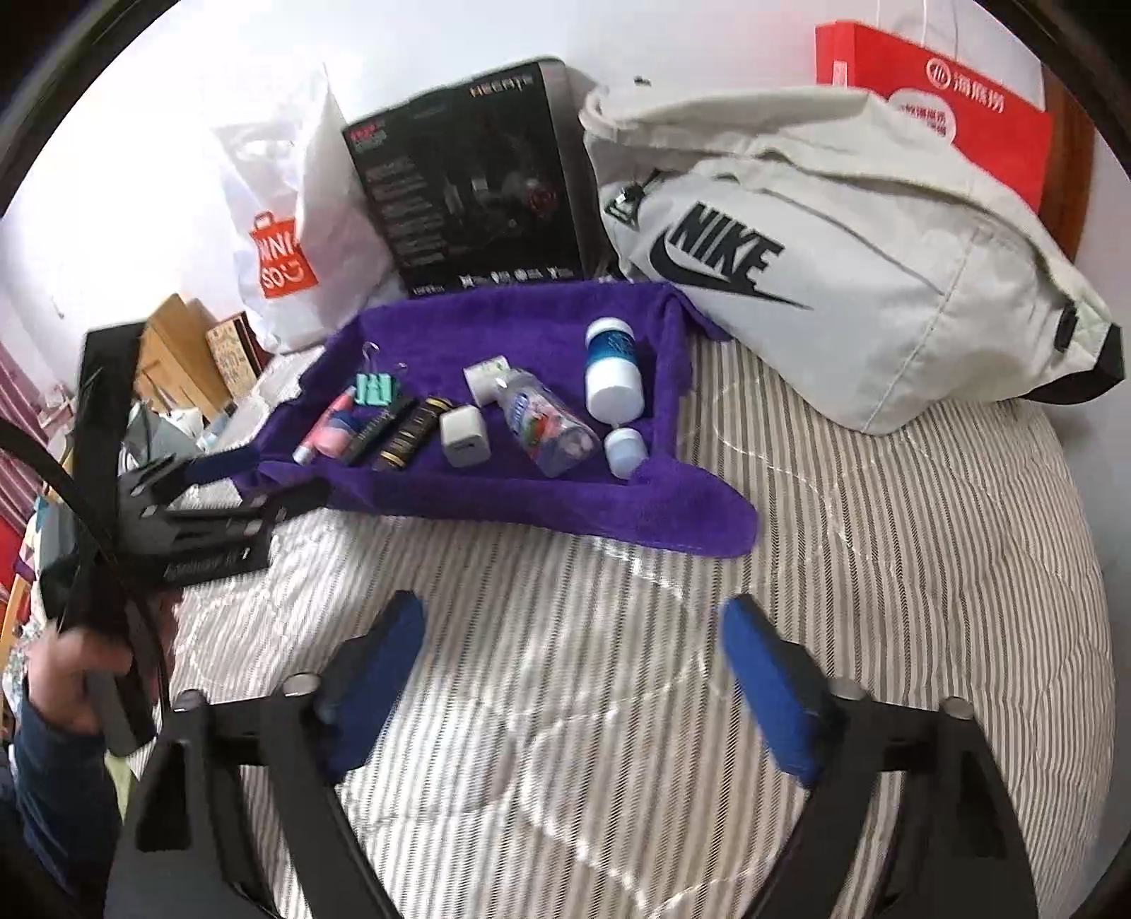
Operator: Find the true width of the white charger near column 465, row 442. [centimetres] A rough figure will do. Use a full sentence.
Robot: A grasp on the white charger near column 465, row 442 requires a jaw opening of about 3 cm.
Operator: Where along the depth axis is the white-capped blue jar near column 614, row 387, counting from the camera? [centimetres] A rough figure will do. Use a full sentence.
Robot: Looking through the camera, the white-capped blue jar near column 614, row 387 is about 26 cm away.
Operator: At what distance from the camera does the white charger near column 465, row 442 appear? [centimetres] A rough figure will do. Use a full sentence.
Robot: The white charger near column 465, row 442 has a depth from the camera of 27 cm.
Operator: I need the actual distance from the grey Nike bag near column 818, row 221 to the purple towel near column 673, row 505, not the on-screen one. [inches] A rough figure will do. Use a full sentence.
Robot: A string stretched from the grey Nike bag near column 818, row 221 to the purple towel near column 673, row 505 would measure 7 in.
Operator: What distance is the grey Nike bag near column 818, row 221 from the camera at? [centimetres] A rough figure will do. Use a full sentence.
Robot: The camera sees the grey Nike bag near column 818, row 221 at a depth of 19 cm.
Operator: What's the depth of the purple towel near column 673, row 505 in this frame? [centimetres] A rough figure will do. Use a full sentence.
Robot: From the viewpoint of this photo, the purple towel near column 673, row 505 is 21 cm away.
